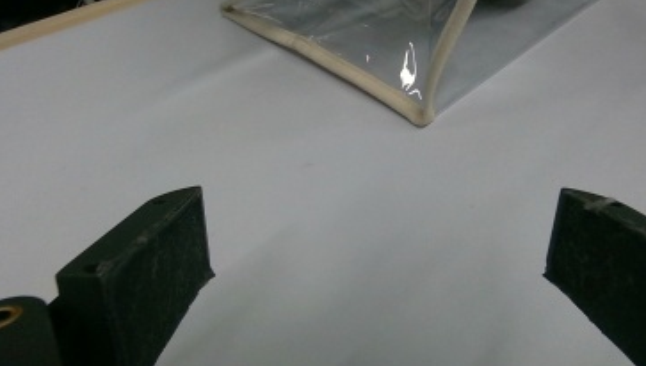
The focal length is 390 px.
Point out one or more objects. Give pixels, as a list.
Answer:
- clear plastic bag [411, 71]

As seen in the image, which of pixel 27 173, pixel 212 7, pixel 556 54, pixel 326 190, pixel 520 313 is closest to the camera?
pixel 520 313

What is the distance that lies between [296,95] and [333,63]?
1.32 inches

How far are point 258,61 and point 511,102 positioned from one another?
0.543 ft

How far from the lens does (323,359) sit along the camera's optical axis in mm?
137

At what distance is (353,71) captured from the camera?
0.242m

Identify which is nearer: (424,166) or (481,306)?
(481,306)

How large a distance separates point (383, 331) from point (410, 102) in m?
0.131

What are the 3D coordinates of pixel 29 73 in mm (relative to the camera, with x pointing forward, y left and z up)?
(278, 205, 77)

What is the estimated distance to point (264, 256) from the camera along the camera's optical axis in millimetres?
167

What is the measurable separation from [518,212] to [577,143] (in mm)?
62

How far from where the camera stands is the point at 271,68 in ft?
0.855

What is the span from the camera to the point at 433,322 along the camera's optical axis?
0.466 ft

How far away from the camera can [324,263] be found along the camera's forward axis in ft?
0.532

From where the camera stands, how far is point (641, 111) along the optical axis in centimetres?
20.7

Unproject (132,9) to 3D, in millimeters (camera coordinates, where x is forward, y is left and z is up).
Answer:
(336, 163, 149)

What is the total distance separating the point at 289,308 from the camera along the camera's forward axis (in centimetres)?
15.1

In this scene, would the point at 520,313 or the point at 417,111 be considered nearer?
the point at 520,313
